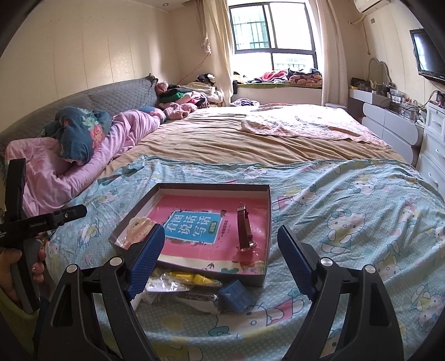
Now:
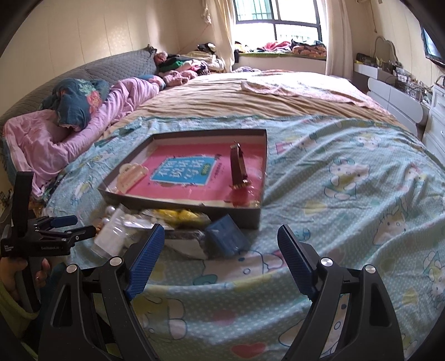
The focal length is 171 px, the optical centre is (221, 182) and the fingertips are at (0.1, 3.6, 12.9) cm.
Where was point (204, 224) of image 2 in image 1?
[216, 287]
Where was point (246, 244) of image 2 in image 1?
[253, 301]
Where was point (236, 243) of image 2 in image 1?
[245, 303]
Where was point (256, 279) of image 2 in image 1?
[262, 330]
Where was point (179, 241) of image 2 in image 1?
[196, 301]
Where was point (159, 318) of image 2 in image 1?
[180, 360]
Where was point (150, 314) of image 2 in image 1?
[172, 357]
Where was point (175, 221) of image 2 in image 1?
[190, 283]
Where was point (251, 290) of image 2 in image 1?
[258, 338]
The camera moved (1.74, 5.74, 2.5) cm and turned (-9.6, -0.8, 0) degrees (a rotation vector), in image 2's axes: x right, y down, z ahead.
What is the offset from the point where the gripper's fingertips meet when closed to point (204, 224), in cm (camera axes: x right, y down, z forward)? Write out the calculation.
Same point in image 1: (216, 287)
Lens distortion: too large to triangulate
Estimated depth ≈ 19.3 cm
Right of the camera = (x - centre x) · depth / focal length = (204 - 221) · 19.3 / 171 = -1.9 cm
Down from the camera = (y - centre y) · depth / focal length = (224 - 182) · 19.3 / 171 = 4.7 cm
From the fingertips = (right, down, depth) - fingertips = (-1.9, 4.7, 19.3) - (0.1, 3.6, 12.9) = (-2.0, 1.1, 6.4) cm
Is that point where the fingertips would close? no
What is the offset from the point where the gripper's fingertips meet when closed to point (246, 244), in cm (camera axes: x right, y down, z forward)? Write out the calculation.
Same point in image 1: (253, 301)
Lens distortion: too large to triangulate
Estimated depth ≈ 18.4 cm
Right of the camera ≈ 2.9 cm
Down from the camera ≈ 7.0 cm
From the fingertips = (right, down, depth) - fingertips = (2.9, 7.0, 18.4) - (0.1, 3.6, 12.9) = (2.8, 3.4, 5.5) cm
Is that point where the fingertips would close? no
